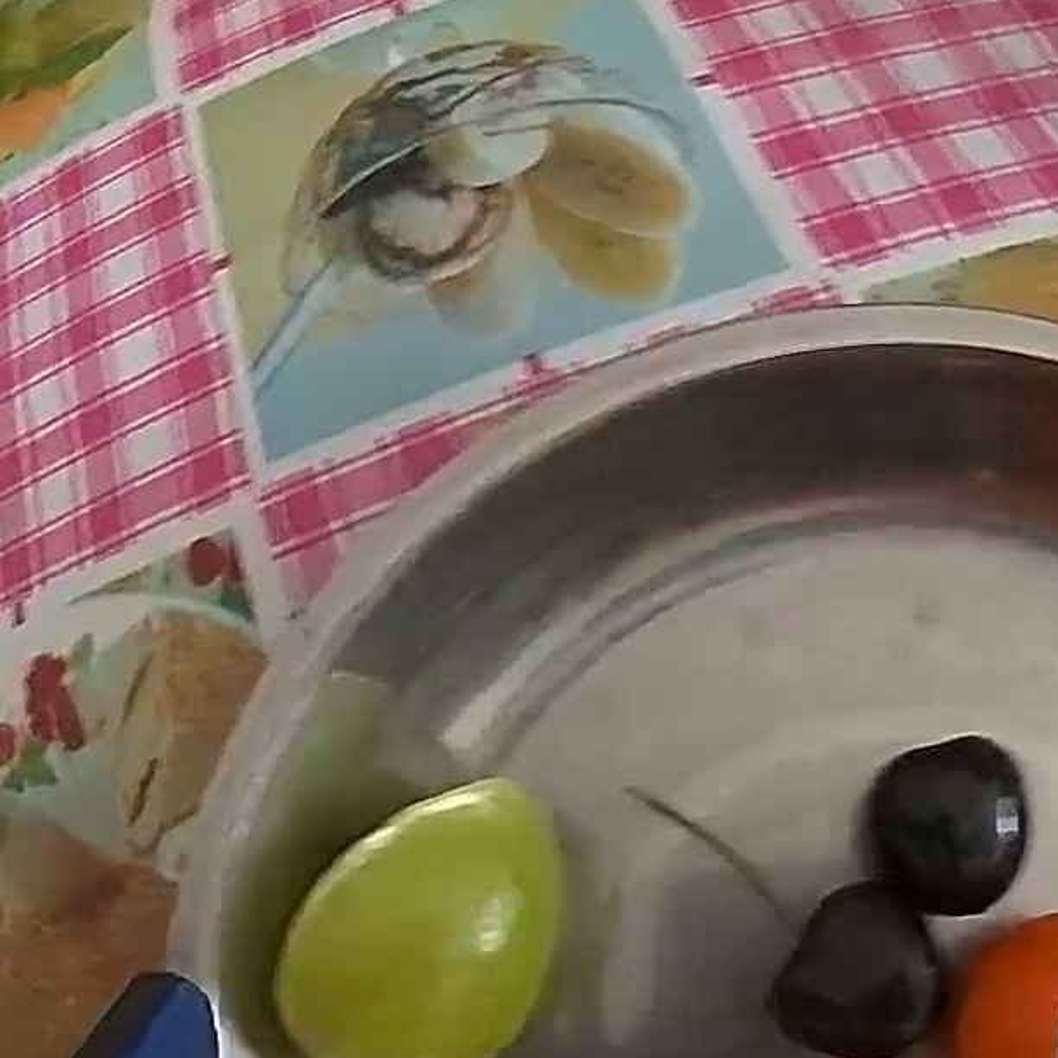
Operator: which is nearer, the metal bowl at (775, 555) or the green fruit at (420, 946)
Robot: green fruit
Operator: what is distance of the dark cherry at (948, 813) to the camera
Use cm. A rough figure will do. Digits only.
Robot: 15
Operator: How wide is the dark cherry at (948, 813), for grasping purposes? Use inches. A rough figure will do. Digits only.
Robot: 1
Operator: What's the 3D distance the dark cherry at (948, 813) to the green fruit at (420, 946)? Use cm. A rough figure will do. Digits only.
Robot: 8
